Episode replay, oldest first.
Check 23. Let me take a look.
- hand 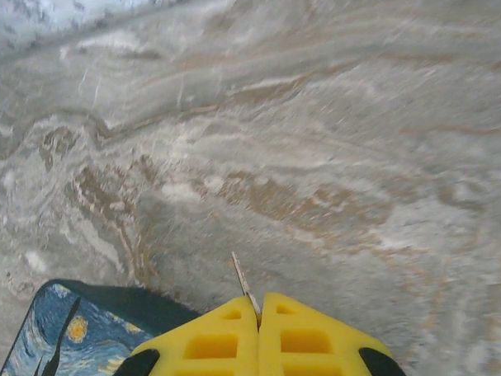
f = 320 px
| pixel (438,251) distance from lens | 18.4 cm |
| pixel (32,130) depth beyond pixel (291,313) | 27.7 cm |
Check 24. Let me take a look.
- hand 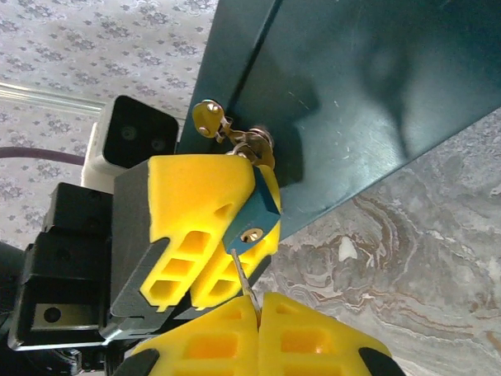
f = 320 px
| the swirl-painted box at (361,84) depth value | 8.8 cm |
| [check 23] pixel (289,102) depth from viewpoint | 24.9 cm |
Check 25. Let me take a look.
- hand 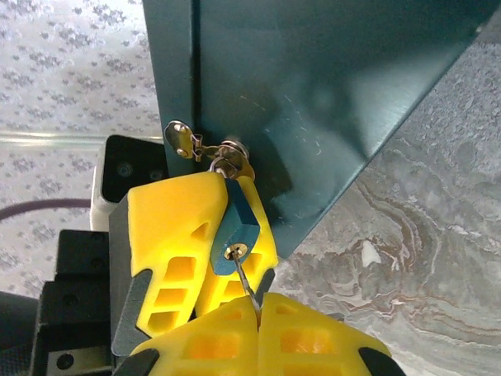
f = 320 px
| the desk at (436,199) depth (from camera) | 16.3 cm |
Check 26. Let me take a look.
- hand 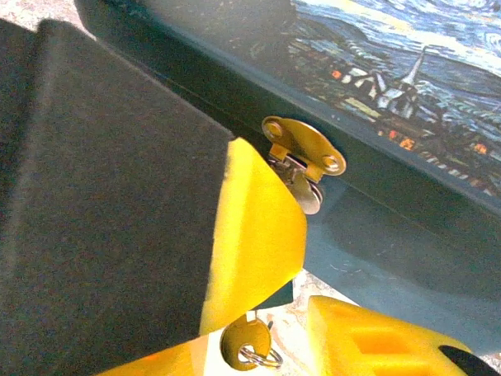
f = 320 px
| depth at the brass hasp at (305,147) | 8.7 cm |
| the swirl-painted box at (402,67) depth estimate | 8.4 cm |
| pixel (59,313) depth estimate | 4.2 cm |
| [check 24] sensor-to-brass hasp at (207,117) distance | 13.1 cm |
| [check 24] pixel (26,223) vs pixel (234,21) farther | pixel (26,223) |
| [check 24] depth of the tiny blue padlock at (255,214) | 10.7 cm |
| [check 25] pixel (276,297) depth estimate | 8.8 cm |
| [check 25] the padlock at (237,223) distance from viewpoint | 10.0 cm |
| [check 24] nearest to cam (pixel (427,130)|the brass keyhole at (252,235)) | pixel (427,130) |
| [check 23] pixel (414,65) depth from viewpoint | 22.3 cm |
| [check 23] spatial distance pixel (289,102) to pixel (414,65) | 9.1 cm |
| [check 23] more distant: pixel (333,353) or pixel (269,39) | pixel (269,39) |
